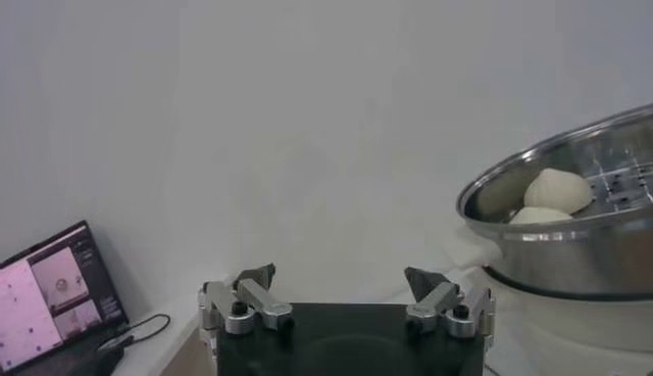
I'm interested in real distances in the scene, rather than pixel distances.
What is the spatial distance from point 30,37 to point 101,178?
335 mm

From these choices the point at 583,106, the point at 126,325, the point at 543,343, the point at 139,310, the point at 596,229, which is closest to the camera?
the point at 596,229

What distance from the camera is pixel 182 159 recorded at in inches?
29.37

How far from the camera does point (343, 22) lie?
0.667 metres

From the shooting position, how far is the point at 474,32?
0.646 meters

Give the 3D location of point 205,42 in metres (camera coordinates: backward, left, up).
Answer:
(-0.699, 0.253, 0.315)

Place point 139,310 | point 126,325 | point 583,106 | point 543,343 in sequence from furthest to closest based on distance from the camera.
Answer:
point 139,310, point 126,325, point 583,106, point 543,343

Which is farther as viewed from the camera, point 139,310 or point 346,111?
point 139,310

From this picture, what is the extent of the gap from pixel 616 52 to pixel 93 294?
119.3 centimetres

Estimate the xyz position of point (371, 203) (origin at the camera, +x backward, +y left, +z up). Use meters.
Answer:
(-0.722, -0.097, -0.022)

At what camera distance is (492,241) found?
1.131 feet

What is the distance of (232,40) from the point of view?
69.3 cm

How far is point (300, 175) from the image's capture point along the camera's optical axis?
2.385 feet

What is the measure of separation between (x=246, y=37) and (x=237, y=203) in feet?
1.150

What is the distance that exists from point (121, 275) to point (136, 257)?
0.060 m

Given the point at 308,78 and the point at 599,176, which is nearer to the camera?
the point at 599,176

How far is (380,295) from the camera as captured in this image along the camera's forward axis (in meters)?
0.747

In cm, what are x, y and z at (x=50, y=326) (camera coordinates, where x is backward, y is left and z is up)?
(-77.7, 64.3, -30.9)

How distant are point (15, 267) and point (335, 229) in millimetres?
755

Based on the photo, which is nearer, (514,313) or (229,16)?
(514,313)

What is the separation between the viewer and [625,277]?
0.257 meters

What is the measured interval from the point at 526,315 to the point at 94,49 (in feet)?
3.008

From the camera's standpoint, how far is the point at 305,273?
2.492ft
